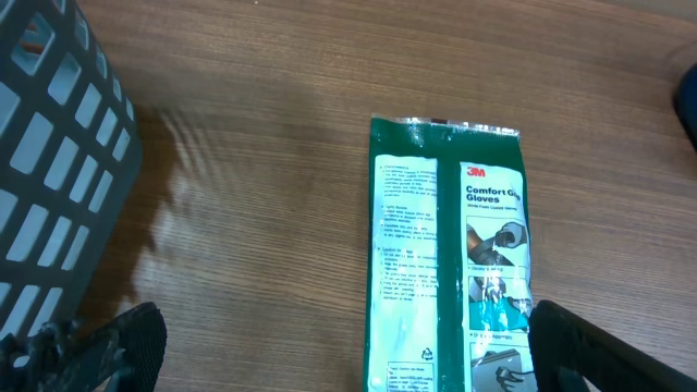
* **measured depth of the spot at (73, 319) (inches):** 9.2
* **the spot at (407, 317) observed depth (inches):** 10.0
* **measured depth of the spot at (318, 205) (inches):** 11.3
* **3D dist the spot at (530, 265) to the spot at (179, 74) (inches):** 13.5
* **Euclidean distance the spot at (407, 317) to the spot at (318, 205) (inches):** 4.3
* **estimated depth of the spot at (175, 170) (inches):** 11.1
* **depth of the spot at (41, 264) (inches):** 7.0
* **the spot at (179, 74) z-depth (inches):** 12.3
